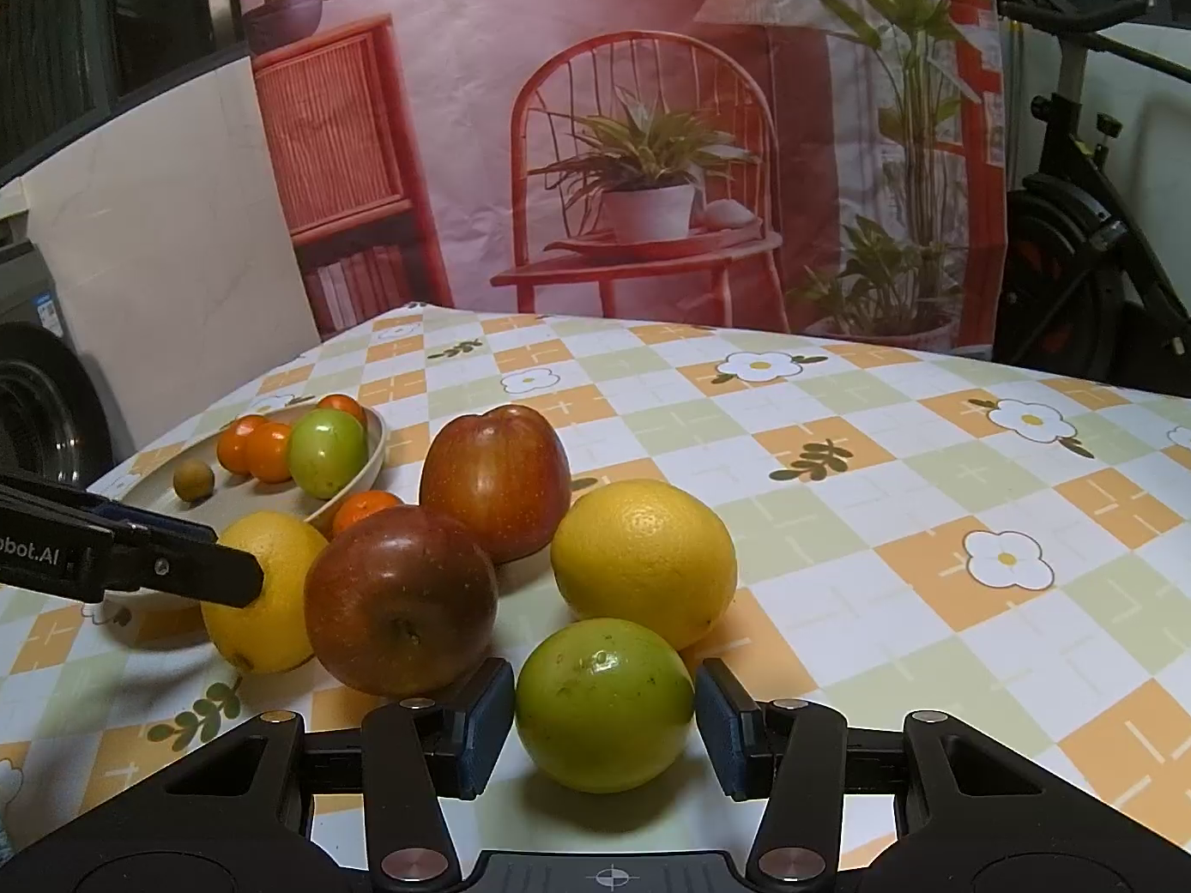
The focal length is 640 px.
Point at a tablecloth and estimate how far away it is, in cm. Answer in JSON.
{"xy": [934, 527], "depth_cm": 24.4}
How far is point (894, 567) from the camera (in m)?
0.229
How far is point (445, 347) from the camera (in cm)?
52.8
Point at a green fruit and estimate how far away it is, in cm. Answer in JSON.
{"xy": [604, 702], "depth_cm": 13.3}
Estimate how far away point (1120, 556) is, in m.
0.206
